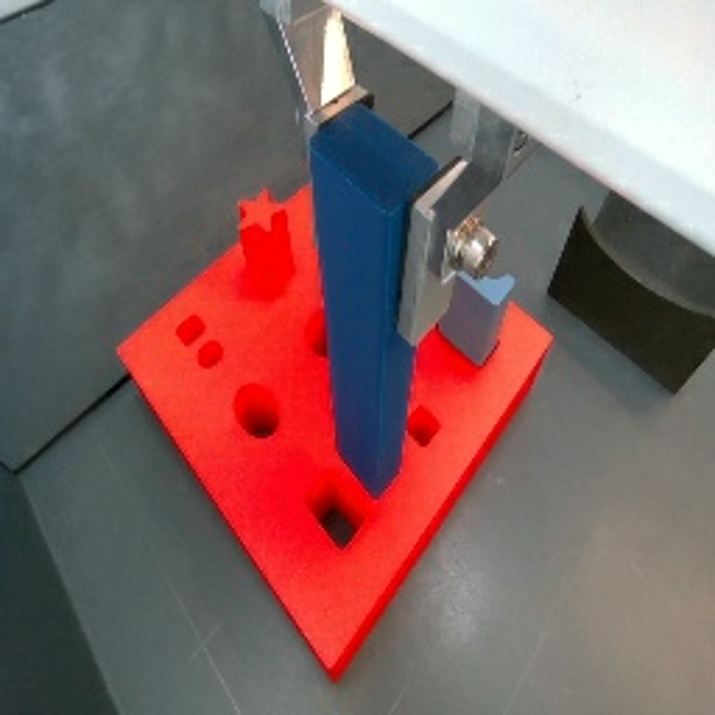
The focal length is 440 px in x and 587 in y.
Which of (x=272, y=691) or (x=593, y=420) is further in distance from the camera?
(x=593, y=420)

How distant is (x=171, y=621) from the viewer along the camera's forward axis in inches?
11.30

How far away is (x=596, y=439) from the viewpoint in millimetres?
339

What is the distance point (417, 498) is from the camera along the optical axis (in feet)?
0.883

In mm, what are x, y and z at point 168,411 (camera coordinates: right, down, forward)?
(-124, 26, 299)

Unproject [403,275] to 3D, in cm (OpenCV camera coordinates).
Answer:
(1.7, -2.0, 13.5)

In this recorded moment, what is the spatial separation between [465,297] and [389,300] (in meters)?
0.159

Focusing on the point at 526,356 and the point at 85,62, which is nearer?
the point at 526,356

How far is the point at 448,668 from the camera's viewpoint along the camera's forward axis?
272mm

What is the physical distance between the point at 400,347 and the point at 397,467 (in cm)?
9.9

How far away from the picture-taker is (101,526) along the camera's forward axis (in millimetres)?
316

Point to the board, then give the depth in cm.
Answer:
(291, 548), 25.7 cm

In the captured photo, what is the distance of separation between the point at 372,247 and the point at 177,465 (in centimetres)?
26.4

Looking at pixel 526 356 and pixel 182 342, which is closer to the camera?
pixel 526 356

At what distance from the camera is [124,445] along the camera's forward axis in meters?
0.344

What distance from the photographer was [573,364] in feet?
1.214

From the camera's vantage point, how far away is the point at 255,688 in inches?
10.61

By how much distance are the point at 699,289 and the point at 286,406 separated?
37.1 centimetres
